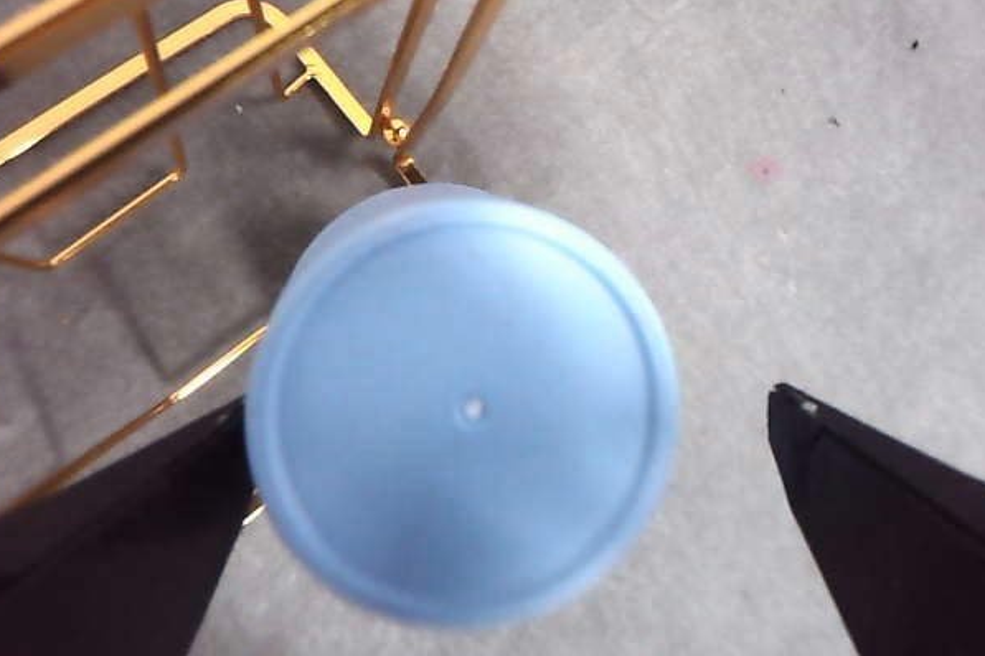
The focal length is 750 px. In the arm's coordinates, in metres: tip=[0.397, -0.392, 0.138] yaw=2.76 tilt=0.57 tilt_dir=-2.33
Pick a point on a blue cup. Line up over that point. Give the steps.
Blue cup: at (464, 396)
Going straight down, the gripper lands at: (518, 412)
Offset right in the picture ~ -0.015 m
Offset up in the picture ~ 0.004 m
Picture right, in the arm's axes = (cos(yaw), sin(yaw)) = (cos(2.76), sin(2.76)) = (-0.928, 0.372)
Picture up, in the arm's axes = (-sin(yaw), cos(yaw)) = (-0.372, -0.928)
Move = offset right * picture right + offset up * picture up = -0.015 * (-0.928, 0.372) + 0.004 * (-0.372, -0.928) = (0.012, -0.009) m
New position = tip + move = (0.397, -0.392) + (0.012, -0.009) = (0.409, -0.401) m
Length of the move = sqrt(0.012**2 + (-0.009)**2) = 0.015 m
Lined up before moving (within 0.02 m)? 0.015 < 0.02, so yes
